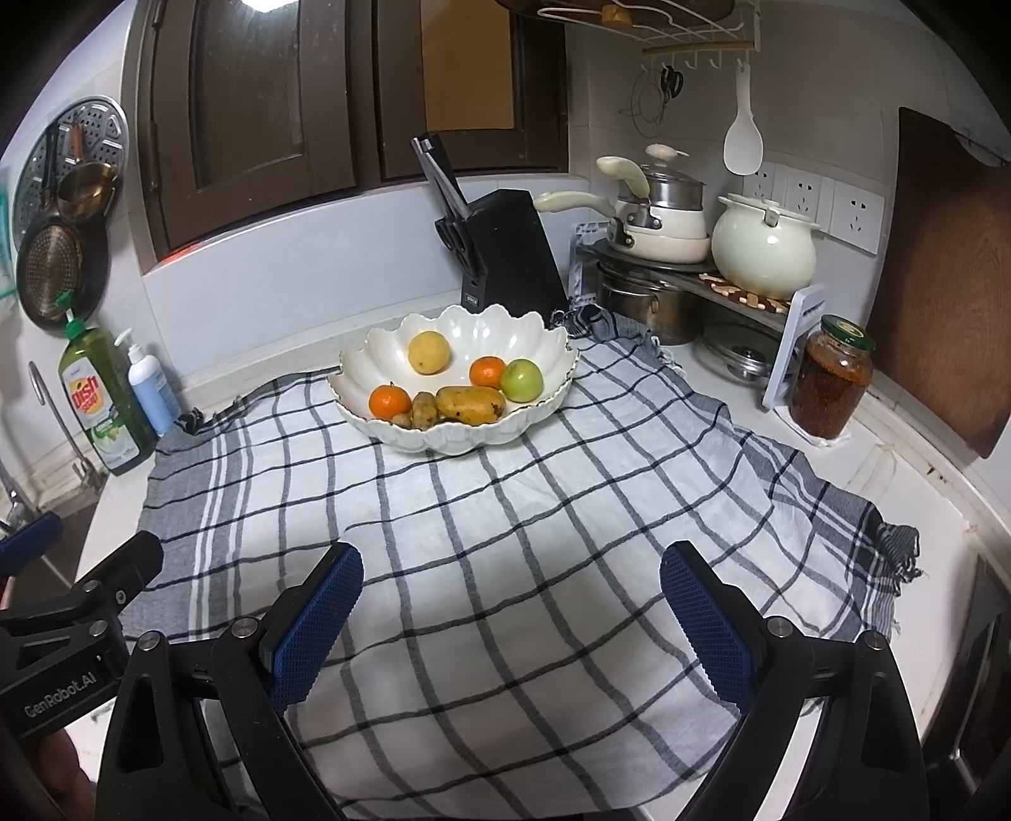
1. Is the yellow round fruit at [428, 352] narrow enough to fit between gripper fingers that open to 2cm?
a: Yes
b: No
b
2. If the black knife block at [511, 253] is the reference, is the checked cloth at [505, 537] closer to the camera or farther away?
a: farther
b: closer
b
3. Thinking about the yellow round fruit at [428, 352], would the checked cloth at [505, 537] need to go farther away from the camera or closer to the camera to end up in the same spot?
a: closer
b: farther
b
